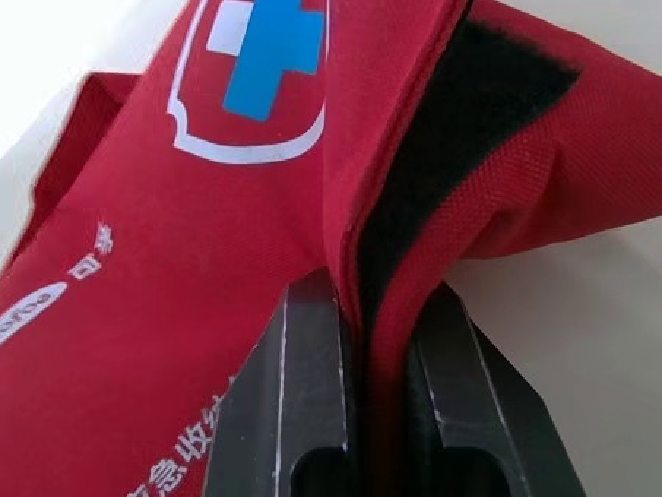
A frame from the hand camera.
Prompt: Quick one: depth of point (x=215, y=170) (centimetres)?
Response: Approx. 13.3cm.

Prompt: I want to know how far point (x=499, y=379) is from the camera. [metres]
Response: Approx. 0.063m.

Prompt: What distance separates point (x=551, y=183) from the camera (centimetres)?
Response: Approx. 8.0cm.

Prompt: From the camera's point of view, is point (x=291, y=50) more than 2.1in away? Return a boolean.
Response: True

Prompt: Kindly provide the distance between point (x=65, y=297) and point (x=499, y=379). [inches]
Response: Approx. 5.0in.

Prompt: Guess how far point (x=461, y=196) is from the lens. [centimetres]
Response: Approx. 7.1cm.

